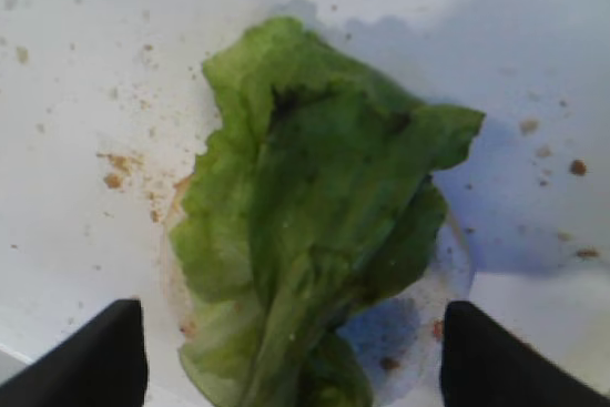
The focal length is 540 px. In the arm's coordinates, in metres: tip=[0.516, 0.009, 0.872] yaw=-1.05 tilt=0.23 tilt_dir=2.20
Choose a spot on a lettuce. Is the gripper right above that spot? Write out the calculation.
Lettuce: pixel (314, 265)
Going straight down, the gripper lands at: (293, 342)
Error right in the picture ≈ 0.005 m
Error up in the picture ≈ 0.021 m
Picture right, in the arm's axes = (cos(yaw), sin(yaw)) = (cos(-1.05), sin(-1.05)) = (0.498, -0.867)
Picture up, in the arm's axes = (-sin(yaw), cos(yaw)) = (0.867, 0.498)
Move = error right × picture right + error up × picture up = 0.005 × (0.498, -0.867) + 0.021 × (0.867, 0.498) = (0.021, 0.006) m
New position = tip + move = (0.516, 0.009) + (0.021, 0.006) = (0.537, 0.015) m
Length of the move = √(0.021² + 0.006²) = 0.022 m
Lined up (within 0.02 m)? 0.022 ≥ 0.02, so no
